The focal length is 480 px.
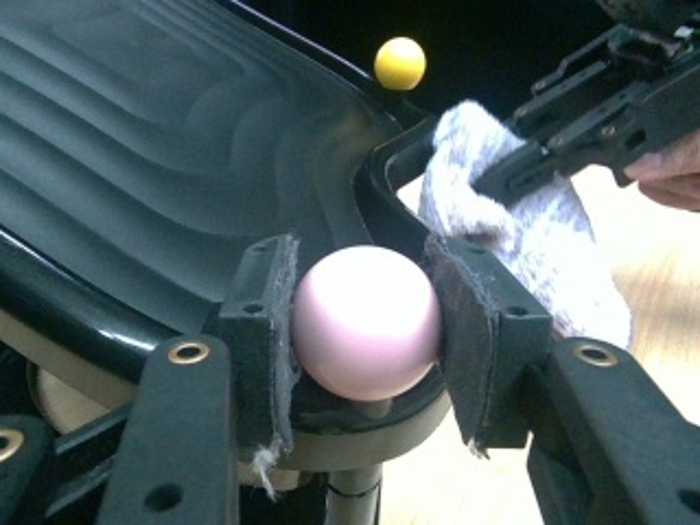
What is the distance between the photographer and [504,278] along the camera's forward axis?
0.08 m

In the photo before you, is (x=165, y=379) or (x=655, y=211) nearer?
(x=165, y=379)

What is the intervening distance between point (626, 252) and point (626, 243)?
15 millimetres

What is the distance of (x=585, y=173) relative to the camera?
524 millimetres

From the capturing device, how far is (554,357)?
0.223 feet

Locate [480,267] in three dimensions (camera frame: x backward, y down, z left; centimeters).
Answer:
(-8.9, 0.1, -2.4)

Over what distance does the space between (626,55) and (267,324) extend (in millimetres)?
238

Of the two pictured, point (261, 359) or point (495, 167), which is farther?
point (495, 167)

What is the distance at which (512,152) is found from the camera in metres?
0.24

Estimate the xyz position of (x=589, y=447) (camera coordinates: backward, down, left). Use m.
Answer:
(-0.055, 0.021, -0.027)

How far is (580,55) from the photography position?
0.26 meters

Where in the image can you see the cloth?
(532,235)

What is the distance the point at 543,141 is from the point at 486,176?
52 mm

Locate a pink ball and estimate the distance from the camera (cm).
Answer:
[364,320], 8.9 cm

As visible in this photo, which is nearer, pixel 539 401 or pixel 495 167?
pixel 539 401

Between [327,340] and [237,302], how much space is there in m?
0.02

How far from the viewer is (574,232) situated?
0.782ft

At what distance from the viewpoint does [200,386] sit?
0.06m

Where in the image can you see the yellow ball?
(399,62)

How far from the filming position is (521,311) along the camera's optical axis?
0.07 m
